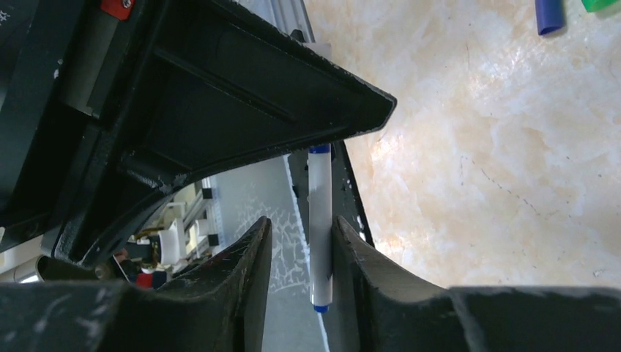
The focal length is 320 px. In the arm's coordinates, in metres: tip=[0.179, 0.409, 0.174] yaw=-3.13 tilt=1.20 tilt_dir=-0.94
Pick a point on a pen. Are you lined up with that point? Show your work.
Pen: at (319, 220)
Where the gripper would land if it went straight down: (302, 221)
Offset right in the image ≈ 0.023 m
Offset up in the image ≈ 0.004 m
Image right, in the arm's axes = (cos(yaw), sin(yaw)) = (cos(-3.13), sin(-3.13)) = (-1.000, -0.012)
Image up, in the arm's axes = (-sin(yaw), cos(yaw)) = (0.012, -1.000)
Move = offset right × image right + offset up × image up = 0.023 × (-1.000, -0.012) + 0.004 × (0.012, -1.000) = (-0.023, -0.004) m
New position = tip + move = (0.179, 0.409) + (-0.023, -0.004) = (0.156, 0.405) m
Distance to move = √((-0.023)² + (-0.004)²) = 0.023 m
Lined up (within 0.02 m)? 0.023 ≥ 0.02, so no
